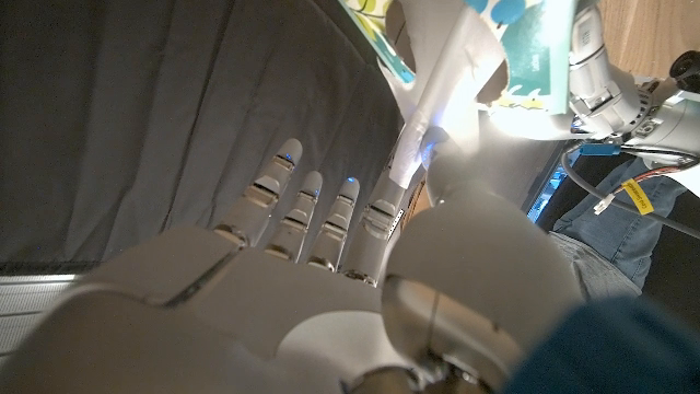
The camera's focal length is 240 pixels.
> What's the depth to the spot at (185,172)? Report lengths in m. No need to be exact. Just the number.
0.60
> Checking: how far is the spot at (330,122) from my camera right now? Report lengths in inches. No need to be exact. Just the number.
32
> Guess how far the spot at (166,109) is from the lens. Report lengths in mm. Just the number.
534
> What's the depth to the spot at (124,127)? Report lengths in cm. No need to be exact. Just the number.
50
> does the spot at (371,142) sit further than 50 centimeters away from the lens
Yes.
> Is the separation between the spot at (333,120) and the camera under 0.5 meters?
No.
